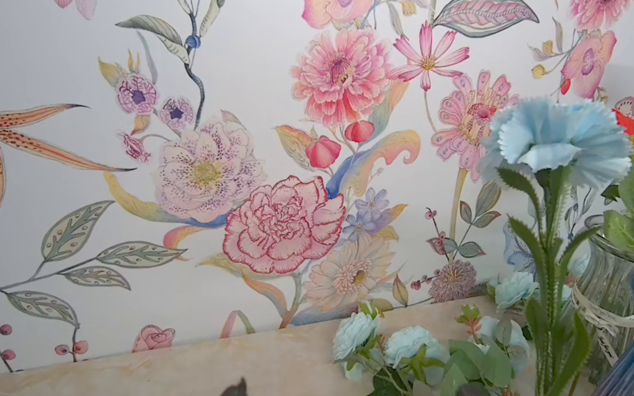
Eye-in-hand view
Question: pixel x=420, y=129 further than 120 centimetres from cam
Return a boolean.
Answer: False

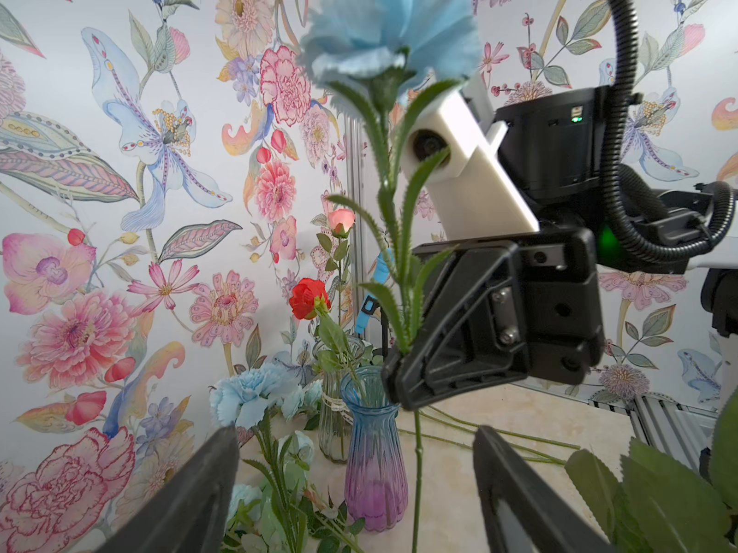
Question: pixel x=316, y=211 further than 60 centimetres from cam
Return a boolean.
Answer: True

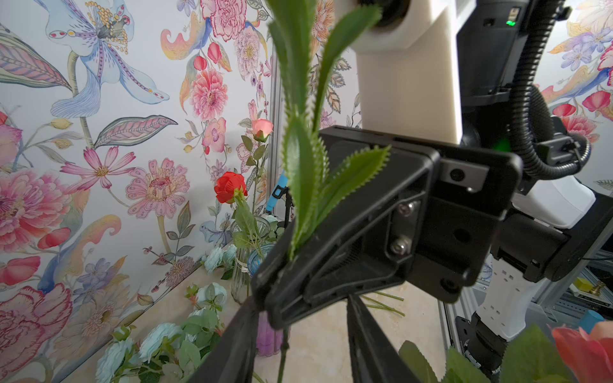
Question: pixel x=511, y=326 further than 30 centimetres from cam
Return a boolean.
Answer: True

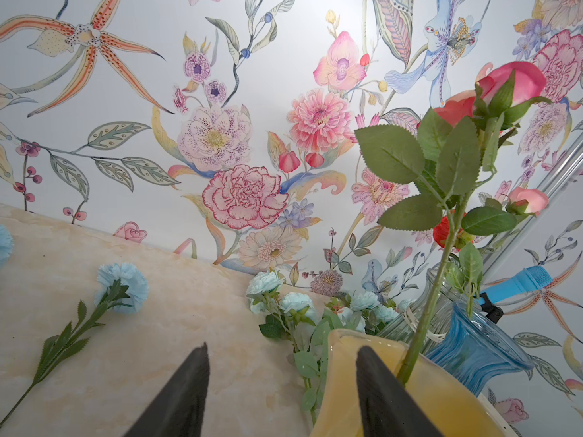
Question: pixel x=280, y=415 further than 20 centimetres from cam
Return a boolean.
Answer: True

